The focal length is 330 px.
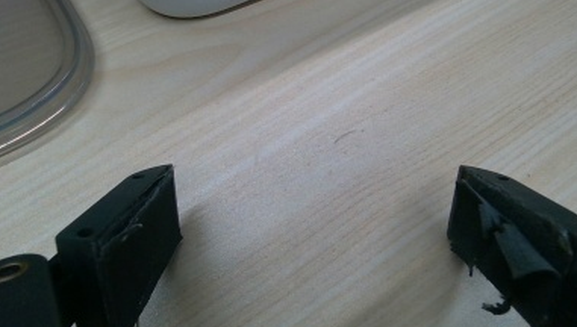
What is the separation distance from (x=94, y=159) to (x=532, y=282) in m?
0.126

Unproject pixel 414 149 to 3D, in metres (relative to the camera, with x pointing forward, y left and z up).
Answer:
(0.115, -0.044, 0.005)

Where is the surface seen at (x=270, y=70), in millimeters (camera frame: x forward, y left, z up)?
(132, 7, 37)

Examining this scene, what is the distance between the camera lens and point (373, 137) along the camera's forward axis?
117 millimetres

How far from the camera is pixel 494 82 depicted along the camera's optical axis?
13.0 centimetres

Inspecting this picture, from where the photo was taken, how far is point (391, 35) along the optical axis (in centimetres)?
14.2

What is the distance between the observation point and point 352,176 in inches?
4.33

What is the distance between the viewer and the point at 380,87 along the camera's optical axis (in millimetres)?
128

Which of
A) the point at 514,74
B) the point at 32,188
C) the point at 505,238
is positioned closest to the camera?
the point at 505,238

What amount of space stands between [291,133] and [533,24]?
122 mm

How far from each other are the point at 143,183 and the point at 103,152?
4.9 centimetres

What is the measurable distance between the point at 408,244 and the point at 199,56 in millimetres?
107

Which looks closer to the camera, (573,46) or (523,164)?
(523,164)

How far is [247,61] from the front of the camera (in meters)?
0.134

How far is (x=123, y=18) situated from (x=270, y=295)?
0.442 ft

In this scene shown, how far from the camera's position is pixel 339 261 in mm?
97

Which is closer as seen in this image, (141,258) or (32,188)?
(141,258)

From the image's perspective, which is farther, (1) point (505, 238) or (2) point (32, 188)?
(2) point (32, 188)

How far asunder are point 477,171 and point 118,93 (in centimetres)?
12.5

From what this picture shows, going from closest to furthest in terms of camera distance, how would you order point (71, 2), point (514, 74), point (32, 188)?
point (32, 188), point (514, 74), point (71, 2)

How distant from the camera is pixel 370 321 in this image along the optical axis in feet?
0.292

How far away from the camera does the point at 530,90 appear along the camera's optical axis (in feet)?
0.420

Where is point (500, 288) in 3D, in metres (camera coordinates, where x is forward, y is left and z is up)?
(0.070, -0.045, -0.027)
